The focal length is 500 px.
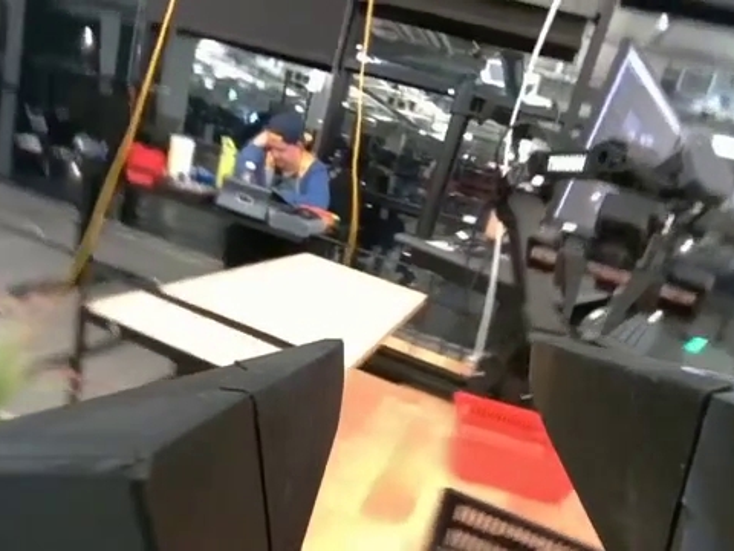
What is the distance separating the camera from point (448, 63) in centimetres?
285.0

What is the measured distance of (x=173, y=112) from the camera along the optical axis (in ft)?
10.079

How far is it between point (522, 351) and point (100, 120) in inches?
134.89

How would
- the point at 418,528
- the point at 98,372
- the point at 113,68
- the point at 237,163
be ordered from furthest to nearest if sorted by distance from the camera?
the point at 113,68
the point at 237,163
the point at 98,372
the point at 418,528

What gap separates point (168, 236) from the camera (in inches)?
129.70

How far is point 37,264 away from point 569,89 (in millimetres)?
3140

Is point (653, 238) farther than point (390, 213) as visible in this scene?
No

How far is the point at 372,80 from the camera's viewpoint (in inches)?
113.49

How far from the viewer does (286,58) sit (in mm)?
2916

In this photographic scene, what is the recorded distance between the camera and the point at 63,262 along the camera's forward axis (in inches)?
108.70

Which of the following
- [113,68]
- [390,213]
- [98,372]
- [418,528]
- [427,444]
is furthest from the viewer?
[113,68]

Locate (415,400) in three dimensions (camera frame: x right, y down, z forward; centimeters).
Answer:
(7.3, 18.5, 73.1)

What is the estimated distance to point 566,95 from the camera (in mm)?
2931

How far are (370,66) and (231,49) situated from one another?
2.732ft

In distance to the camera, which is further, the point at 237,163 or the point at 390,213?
the point at 390,213

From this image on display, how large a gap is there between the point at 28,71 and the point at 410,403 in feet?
12.765

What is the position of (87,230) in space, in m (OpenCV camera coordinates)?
(-1.284, -0.207, 2.338)

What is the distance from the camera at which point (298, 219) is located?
5.994 feet

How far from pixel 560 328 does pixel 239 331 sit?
35.0 cm

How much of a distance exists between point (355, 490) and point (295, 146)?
226.7 cm

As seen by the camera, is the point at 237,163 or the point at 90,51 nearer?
the point at 237,163

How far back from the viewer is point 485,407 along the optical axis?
24.93 inches

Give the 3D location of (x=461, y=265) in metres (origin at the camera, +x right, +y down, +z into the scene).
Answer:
(0.237, -0.024, 1.231)
